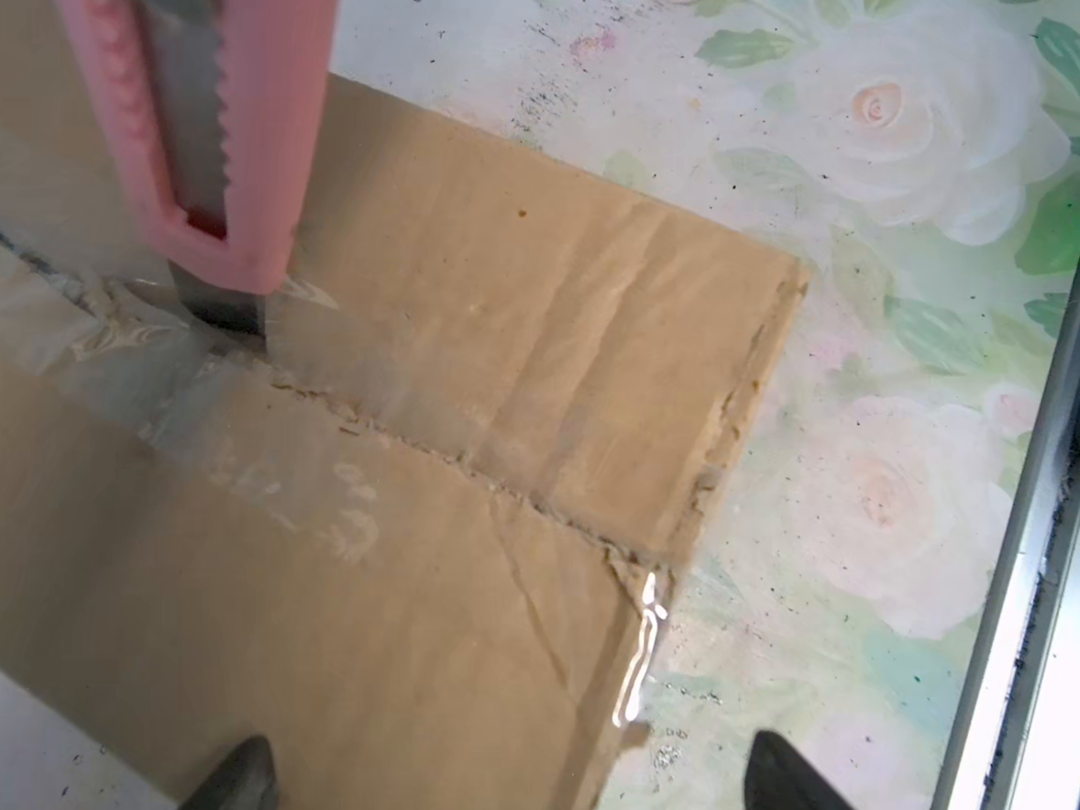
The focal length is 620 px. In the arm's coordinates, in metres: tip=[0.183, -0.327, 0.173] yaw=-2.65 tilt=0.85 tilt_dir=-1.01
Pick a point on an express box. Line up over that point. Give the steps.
Express box: pixel (31, 490)
Spot straight below the gripper: (500, 764)
Error right in the picture ≈ -0.089 m
Error up in the picture ≈ 0.043 m
Picture right, in the arm's axes = (cos(yaw), sin(yaw)) = (cos(-2.65), sin(-2.65)) = (-0.882, -0.472)
Picture up, in the arm's axes = (-sin(yaw), cos(yaw)) = (0.472, -0.882)
Move = error right * picture right + error up * picture up = -0.089 * (-0.882, -0.472) + 0.043 * (0.472, -0.882) = (0.099, 0.004) m
Target = tip + move = (0.183, -0.327) + (0.099, 0.004) = (0.282, -0.323) m
Distance to move = sqrt(0.099^2 + 0.004^2) = 0.099 m
Lined up before moving (within 0.02 m)? 0.099 >= 0.02, so no
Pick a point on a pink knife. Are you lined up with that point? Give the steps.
Pink knife: pixel (283, 89)
Spot straight below the gripper: (500, 764)
Error right in the picture ≈ -0.018 m
Error up in the picture ≈ 0.065 m
Picture right, in the arm's axes = (cos(yaw), sin(yaw)) = (cos(-2.65), sin(-2.65)) = (-0.882, -0.472)
Picture up, in the arm's axes = (-sin(yaw), cos(yaw)) = (0.472, -0.882)
Move = error right * picture right + error up * picture up = -0.018 * (-0.882, -0.472) + 0.065 * (0.472, -0.882) = (0.047, -0.049) m
Target = tip + move = (0.183, -0.327) + (0.047, -0.049) = (0.230, -0.376) m
Distance to move = sqrt(0.047^2 + (-0.049)^2) = 0.068 m
Lined up (within 0.02 m)? 0.068 >= 0.02, so no
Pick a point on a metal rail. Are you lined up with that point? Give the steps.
Metal rail: pixel (1078, 566)
Spot straight below the gripper: (500, 764)
Error right in the picture ≈ 0.224 m
Error up in the picture ≈ 0.048 m
Picture right, in the arm's axes = (cos(yaw), sin(yaw)) = (cos(-2.65), sin(-2.65)) = (-0.882, -0.472)
Picture up, in the arm's axes = (-sin(yaw), cos(yaw)) = (0.472, -0.882)
Move = error right * picture right + error up * picture up = 0.224 * (-0.882, -0.472) + 0.048 * (0.472, -0.882) = (-0.175, -0.148) m
Target = tip + move = (0.183, -0.327) + (-0.175, -0.148) = (0.008, -0.475) m
Distance to move = sqrt((-0.175)^2 + (-0.148)^2) = 0.229 m
Lined up (within 0.02 m)? 0.229 >= 0.02, so no
